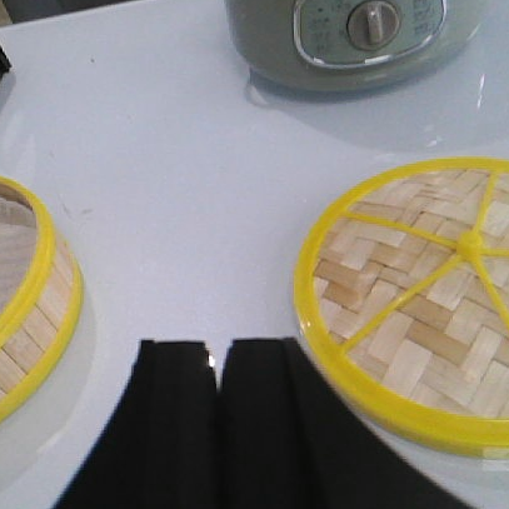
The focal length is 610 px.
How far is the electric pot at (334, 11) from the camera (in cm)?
53.1
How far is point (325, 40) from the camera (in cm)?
50.8
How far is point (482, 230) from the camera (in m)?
0.39
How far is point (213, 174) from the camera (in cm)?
54.4
